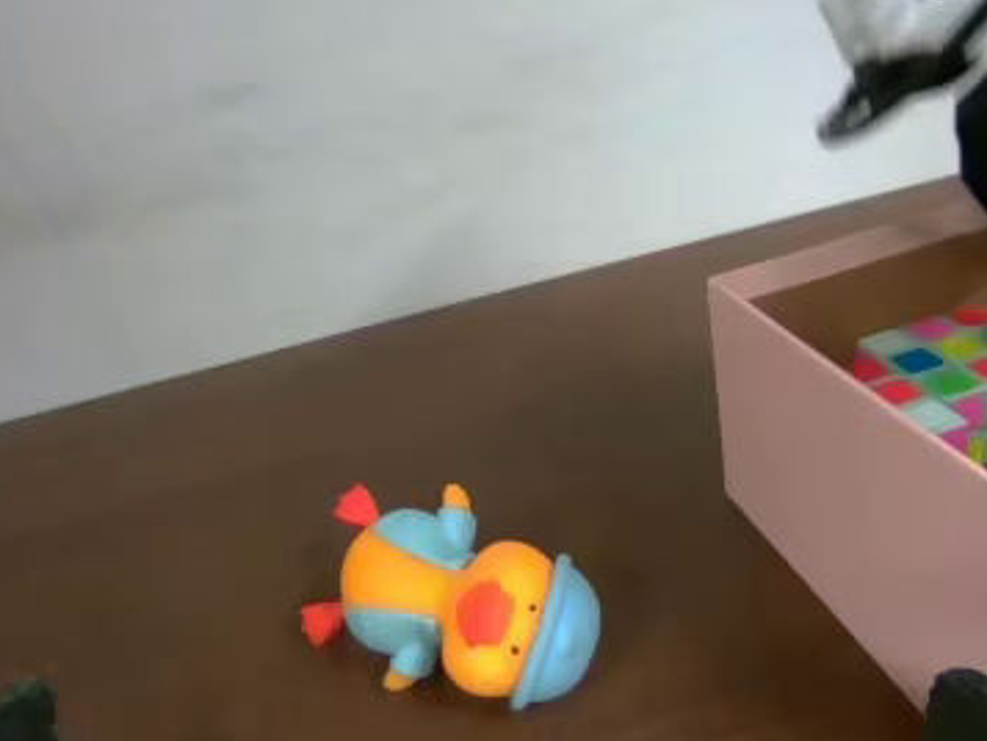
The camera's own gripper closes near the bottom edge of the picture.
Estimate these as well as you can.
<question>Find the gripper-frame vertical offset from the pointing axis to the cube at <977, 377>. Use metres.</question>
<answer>0.06 down</answer>
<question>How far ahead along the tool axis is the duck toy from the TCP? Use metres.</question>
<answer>0.16</answer>
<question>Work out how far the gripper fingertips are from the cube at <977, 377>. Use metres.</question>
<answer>0.29</answer>
